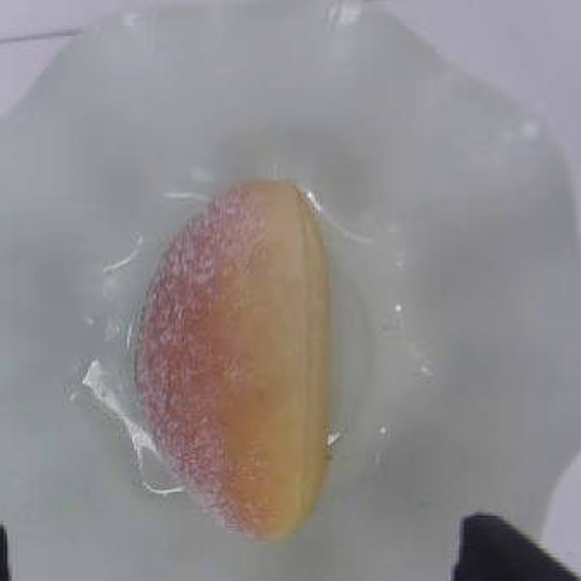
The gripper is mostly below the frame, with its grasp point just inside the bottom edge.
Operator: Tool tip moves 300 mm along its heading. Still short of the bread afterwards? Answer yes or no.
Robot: No.
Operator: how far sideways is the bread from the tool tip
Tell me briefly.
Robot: Around 4 mm right.
